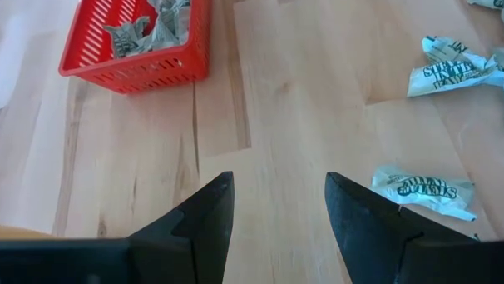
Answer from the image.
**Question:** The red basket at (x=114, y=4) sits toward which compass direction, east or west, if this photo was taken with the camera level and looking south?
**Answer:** east

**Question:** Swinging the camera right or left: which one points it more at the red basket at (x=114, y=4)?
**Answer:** left

